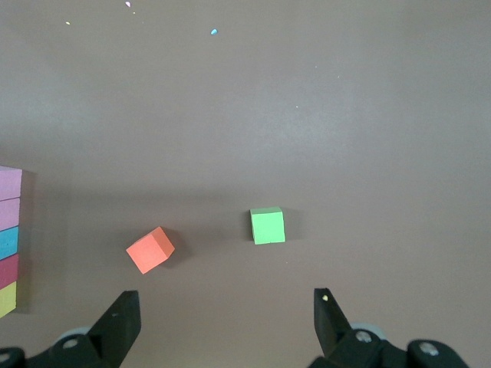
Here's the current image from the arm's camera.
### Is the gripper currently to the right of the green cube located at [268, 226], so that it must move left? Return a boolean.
false

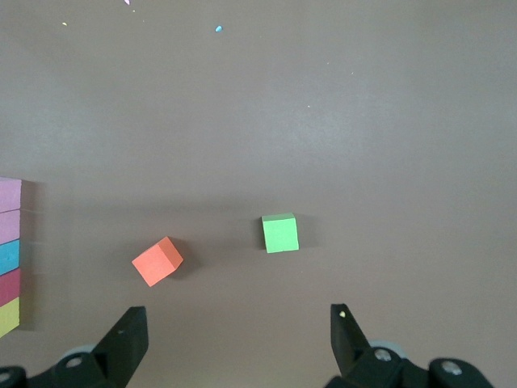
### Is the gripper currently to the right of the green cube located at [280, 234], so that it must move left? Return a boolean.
false

